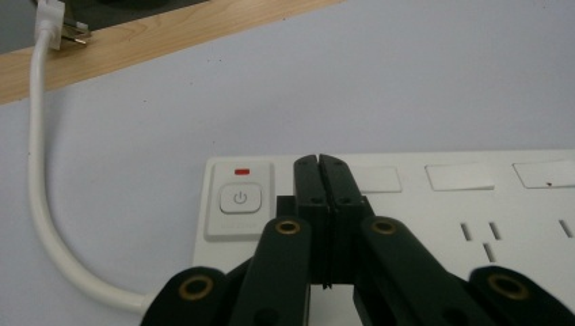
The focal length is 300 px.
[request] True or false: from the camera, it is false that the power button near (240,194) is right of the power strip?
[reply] True.
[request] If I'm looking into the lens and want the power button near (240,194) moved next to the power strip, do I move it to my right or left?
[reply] Left.
